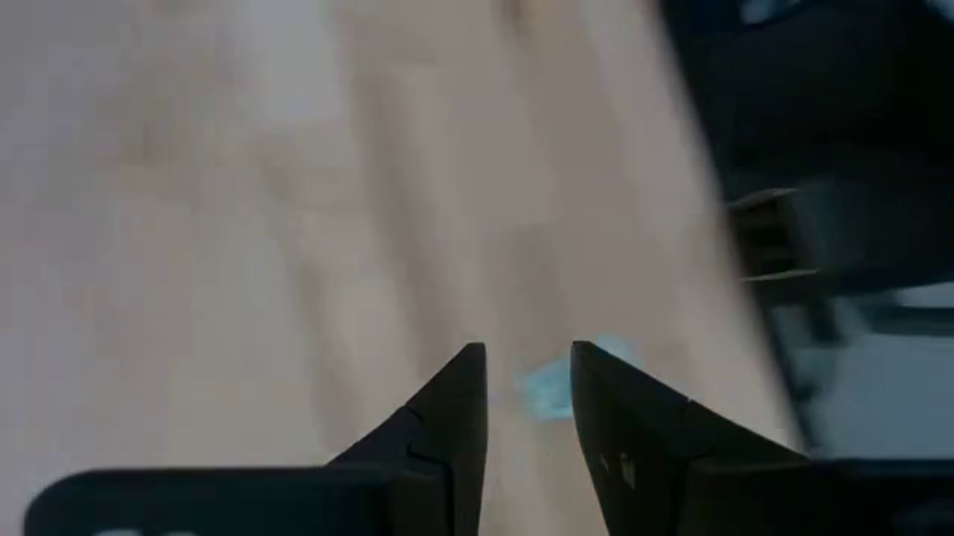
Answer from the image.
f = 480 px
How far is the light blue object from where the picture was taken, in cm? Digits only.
24
